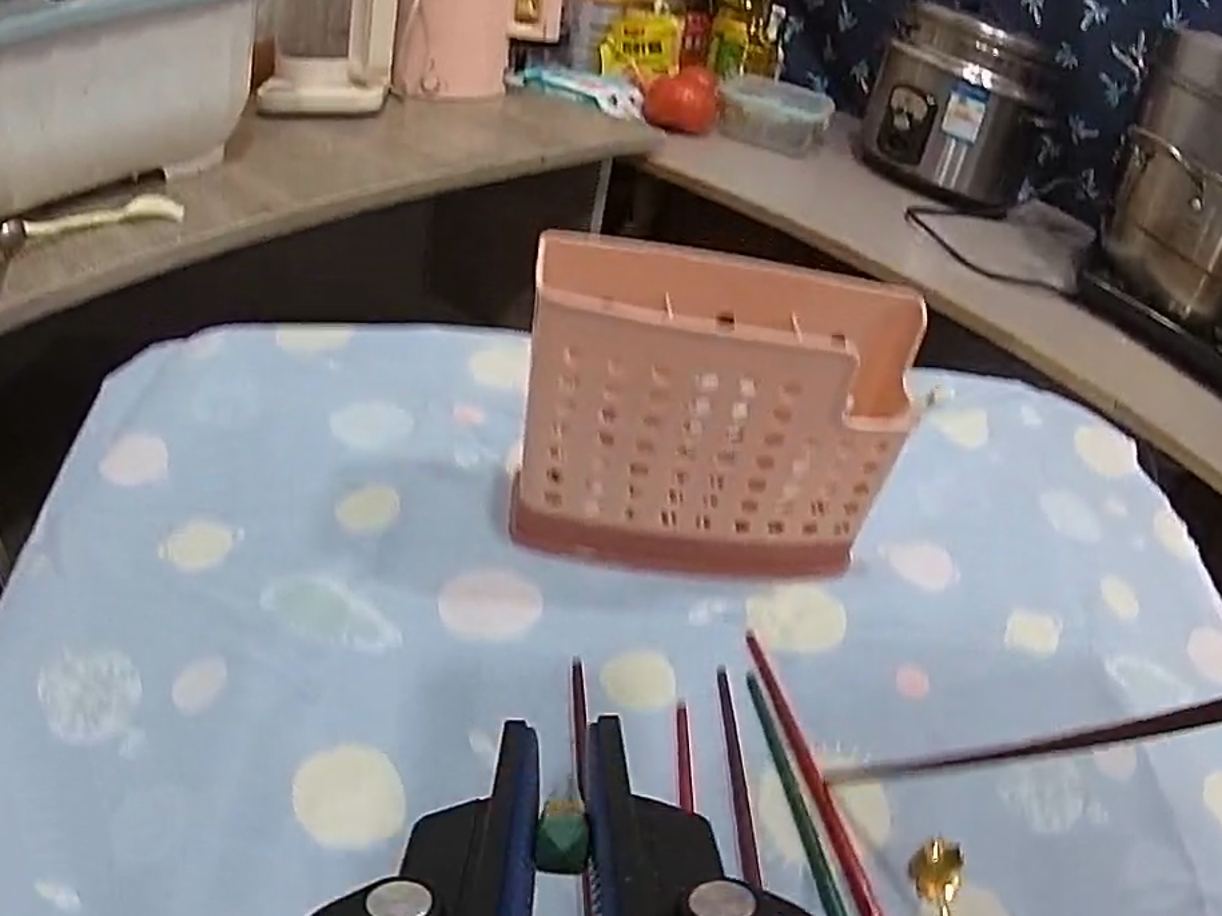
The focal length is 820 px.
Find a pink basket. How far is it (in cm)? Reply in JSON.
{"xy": [719, 418], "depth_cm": 35.4}
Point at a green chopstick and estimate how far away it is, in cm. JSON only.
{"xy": [793, 792], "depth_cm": 33.1}
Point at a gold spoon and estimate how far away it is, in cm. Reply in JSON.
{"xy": [934, 871], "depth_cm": 30.1}
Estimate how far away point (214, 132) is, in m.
0.611
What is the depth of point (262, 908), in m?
0.267
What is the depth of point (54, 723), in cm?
30.5
